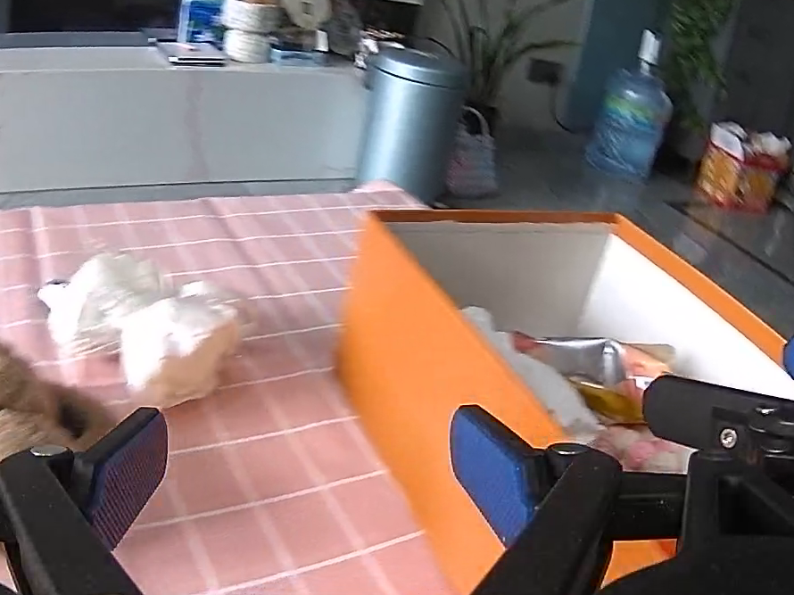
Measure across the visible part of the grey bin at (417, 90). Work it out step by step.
Real size: about 22.7 cm
Edges: (368, 113), (455, 133)
Size in the image = sqrt((455 - 368)^2 + (133 - 113)^2) = 89 px
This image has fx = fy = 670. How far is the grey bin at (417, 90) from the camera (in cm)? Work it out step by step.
Distance from the camera = focal length * real size / size in the image = 670 * 22.7 / 89 = 170.9 cm
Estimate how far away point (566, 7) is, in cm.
220.5
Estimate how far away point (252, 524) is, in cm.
31.1
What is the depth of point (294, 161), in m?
1.773
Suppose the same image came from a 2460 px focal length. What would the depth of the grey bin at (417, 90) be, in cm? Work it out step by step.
Distance from the camera = focal length * real size / size in the image = 2460 * 22.7 / 89 = 627.4 cm
